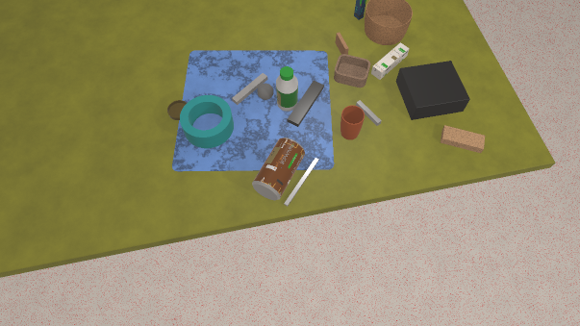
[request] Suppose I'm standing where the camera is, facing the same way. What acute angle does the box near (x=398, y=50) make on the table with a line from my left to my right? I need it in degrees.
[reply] 45
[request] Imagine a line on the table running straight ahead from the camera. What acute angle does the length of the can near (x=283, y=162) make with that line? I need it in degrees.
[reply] 28
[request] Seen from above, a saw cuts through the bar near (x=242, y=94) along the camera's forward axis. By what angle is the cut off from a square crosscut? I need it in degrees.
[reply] 48
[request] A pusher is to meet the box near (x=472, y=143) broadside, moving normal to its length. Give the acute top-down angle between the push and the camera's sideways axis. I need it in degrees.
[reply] 71
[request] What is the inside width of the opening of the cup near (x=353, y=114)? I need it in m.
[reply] 0.05
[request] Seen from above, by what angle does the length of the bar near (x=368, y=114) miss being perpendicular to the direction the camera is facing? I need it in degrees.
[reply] 52
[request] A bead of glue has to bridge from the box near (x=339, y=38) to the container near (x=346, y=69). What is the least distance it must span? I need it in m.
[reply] 0.01
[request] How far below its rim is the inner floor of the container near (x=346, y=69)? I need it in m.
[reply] 0.03
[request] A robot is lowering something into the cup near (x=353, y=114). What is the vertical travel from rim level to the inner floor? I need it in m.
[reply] 0.07
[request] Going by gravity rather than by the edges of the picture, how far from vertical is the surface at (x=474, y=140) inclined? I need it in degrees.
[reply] 88
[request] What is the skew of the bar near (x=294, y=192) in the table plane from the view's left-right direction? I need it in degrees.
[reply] 57
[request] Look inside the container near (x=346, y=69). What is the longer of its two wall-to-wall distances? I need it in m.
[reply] 0.07
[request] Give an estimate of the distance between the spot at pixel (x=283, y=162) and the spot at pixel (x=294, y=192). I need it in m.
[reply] 0.08
